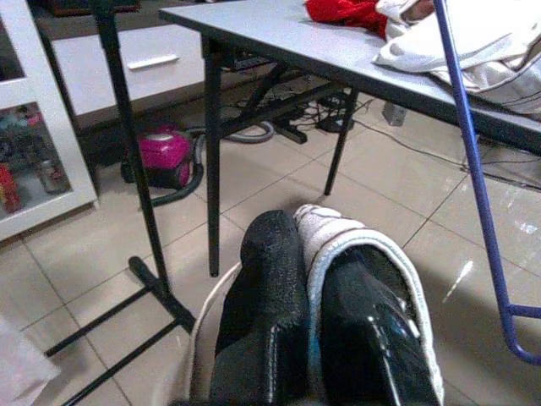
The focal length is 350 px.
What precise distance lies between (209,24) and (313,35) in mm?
155

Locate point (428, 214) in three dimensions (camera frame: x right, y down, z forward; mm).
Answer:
(566, 37, 1238)

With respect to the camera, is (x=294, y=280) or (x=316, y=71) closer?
(x=294, y=280)

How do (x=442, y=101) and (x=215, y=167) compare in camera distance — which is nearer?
(x=442, y=101)

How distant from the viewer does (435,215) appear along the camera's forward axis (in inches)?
47.52

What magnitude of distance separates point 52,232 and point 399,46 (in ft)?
3.52

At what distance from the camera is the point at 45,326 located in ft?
2.72

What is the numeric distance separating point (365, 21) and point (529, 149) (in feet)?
1.13

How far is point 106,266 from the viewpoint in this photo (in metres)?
0.96

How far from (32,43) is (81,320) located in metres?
0.67

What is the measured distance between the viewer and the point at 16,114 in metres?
0.85

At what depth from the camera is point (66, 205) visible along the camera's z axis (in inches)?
41.15

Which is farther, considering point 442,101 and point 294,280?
point 442,101

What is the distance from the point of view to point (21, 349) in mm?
546

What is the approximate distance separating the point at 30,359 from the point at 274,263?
686mm

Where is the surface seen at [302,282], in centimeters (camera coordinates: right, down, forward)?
(0.6, 1.5, 6.7)

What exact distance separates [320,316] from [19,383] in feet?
2.33

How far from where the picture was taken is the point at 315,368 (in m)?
0.06

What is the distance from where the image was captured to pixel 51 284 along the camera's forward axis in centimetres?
91.2

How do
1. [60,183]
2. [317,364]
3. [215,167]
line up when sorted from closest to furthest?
[317,364] < [215,167] < [60,183]

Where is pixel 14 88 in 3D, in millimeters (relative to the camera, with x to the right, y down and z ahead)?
(-605, -273, 806)

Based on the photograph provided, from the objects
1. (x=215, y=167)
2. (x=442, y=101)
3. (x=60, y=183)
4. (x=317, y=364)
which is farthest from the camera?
(x=60, y=183)

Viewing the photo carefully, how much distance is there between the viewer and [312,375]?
0.205 ft
